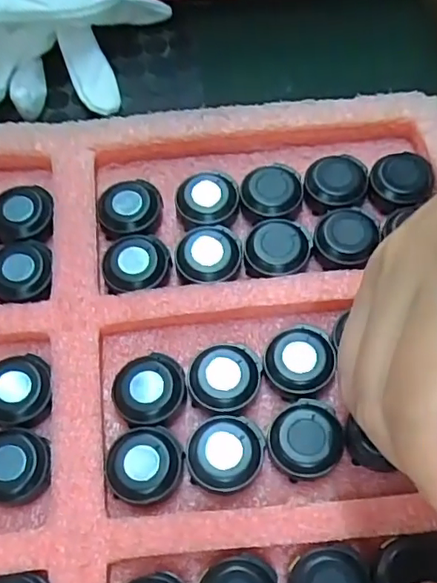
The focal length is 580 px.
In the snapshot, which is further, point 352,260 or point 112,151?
point 112,151

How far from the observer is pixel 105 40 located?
358 millimetres

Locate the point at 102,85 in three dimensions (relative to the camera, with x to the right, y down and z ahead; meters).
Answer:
(-0.064, -0.113, 0.340)

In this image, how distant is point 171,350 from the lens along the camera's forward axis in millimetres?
251

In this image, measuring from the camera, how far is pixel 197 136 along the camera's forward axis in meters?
0.296

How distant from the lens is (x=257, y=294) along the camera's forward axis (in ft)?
0.823

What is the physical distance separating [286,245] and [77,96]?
161 millimetres

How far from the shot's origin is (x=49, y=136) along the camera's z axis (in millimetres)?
296

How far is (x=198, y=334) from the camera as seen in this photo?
0.253 meters

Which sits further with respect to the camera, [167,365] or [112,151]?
[112,151]

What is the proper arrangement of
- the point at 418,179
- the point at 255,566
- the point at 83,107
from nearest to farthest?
1. the point at 255,566
2. the point at 418,179
3. the point at 83,107

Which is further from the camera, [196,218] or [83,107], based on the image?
[83,107]

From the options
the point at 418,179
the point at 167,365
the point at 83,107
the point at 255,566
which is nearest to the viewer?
the point at 255,566

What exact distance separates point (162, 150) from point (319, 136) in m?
0.079

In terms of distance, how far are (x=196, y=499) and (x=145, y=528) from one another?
0.079ft

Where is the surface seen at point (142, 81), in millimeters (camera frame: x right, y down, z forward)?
(-43, -119, 351)

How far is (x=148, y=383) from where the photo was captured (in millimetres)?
233

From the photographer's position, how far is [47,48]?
0.347 metres

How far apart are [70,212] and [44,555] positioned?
0.495 ft

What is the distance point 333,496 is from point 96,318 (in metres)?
0.122

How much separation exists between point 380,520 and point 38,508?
0.131m

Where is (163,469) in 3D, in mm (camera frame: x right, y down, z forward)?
(-21, 69, 216)

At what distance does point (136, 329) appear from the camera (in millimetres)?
254
